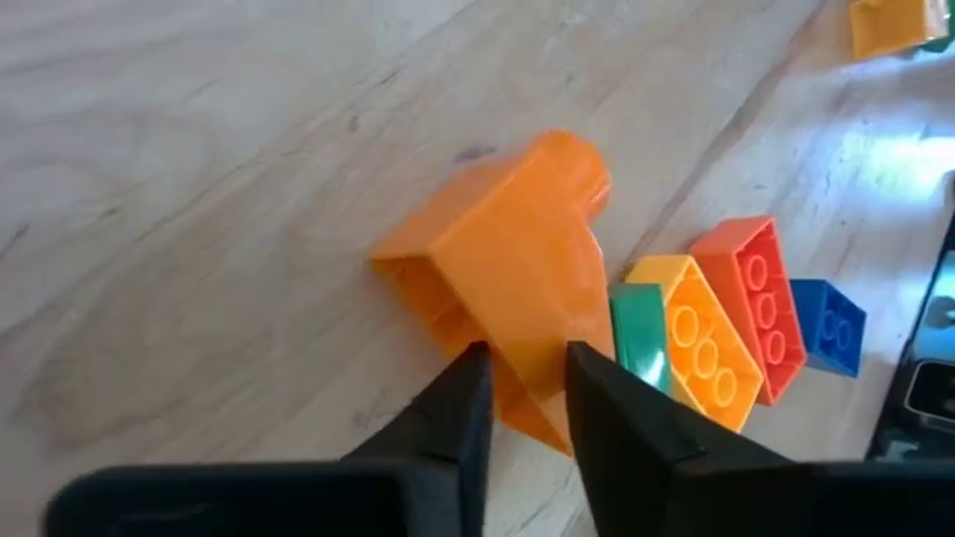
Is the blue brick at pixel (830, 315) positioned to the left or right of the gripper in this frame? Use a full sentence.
To grasp the blue brick at pixel (830, 315), the jaws have to slide right.

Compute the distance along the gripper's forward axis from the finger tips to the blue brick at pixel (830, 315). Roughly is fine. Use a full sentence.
The forward distance from the fingertips along the gripper's axis to the blue brick at pixel (830, 315) is 4in.

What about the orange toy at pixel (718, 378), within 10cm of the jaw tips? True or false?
True

